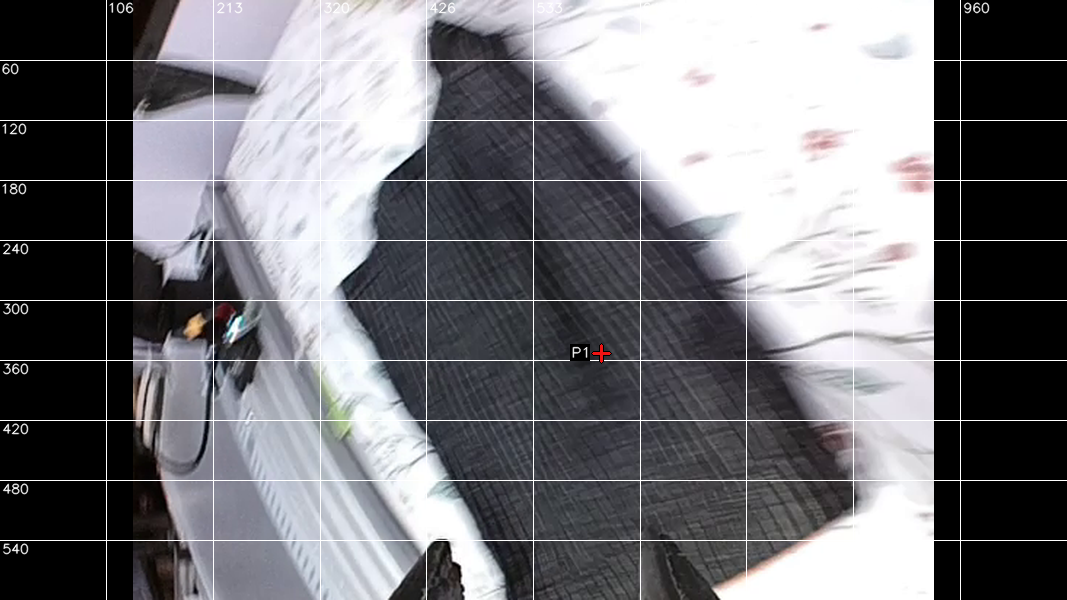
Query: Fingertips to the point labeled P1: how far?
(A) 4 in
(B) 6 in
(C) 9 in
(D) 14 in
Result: A
